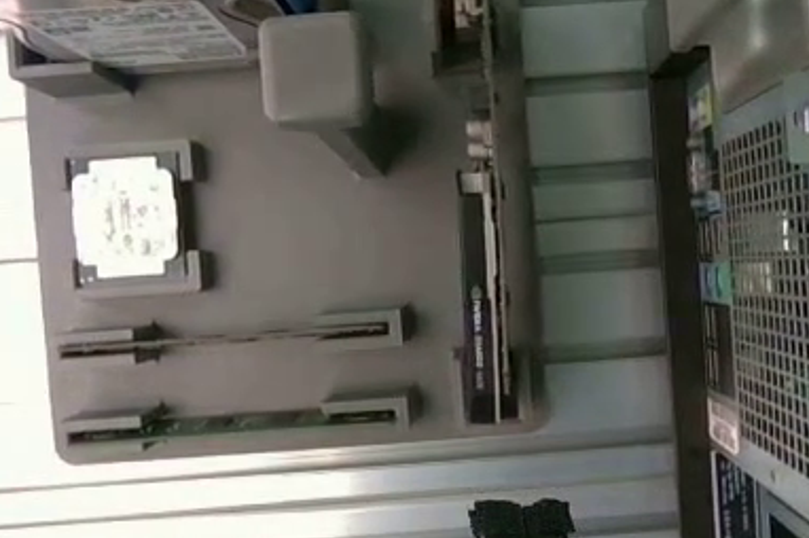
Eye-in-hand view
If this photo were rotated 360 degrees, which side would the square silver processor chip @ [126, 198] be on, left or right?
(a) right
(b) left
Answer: (b) left
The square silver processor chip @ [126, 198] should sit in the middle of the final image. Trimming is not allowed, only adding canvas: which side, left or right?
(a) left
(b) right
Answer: (a) left
